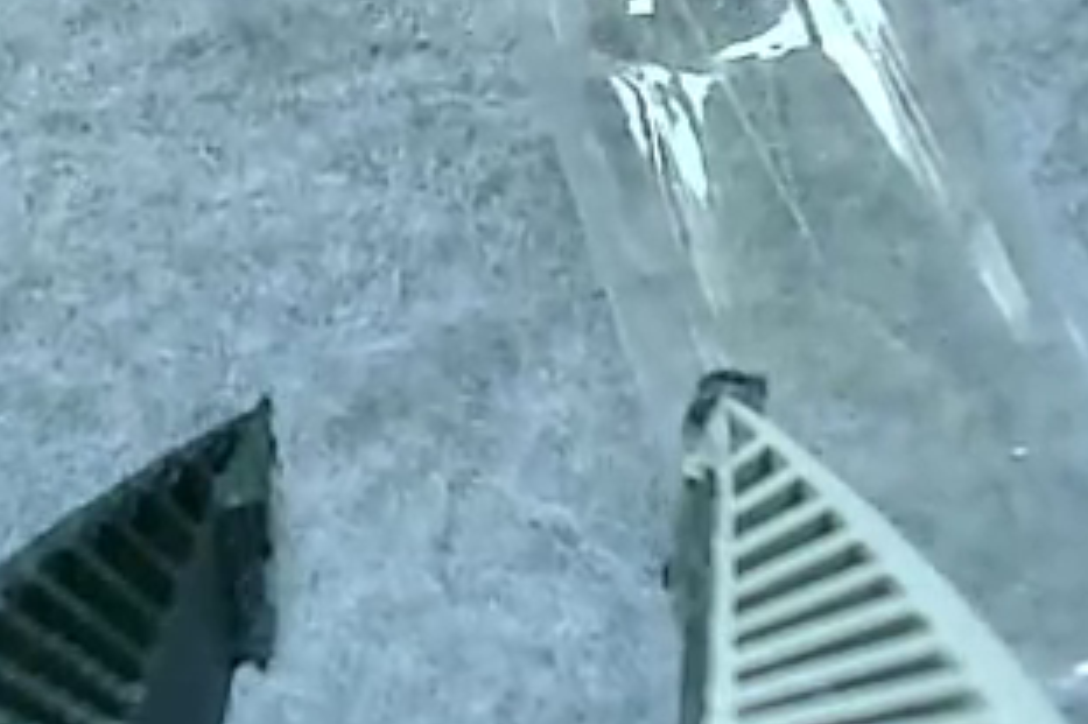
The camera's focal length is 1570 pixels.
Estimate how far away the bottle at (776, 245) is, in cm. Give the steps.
True size ~ 4.8 cm
Edge pixels: (620, 324), (985, 140)
Apparent size = sqrt((985 - 620)**2 + (324 - 140)**2) = 409 px
Depth = focal length * true size / apparent size = 1570 * 4.8 / 409 = 18.4 cm
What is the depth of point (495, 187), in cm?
18.2
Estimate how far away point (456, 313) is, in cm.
17.7
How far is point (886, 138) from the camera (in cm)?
18.3
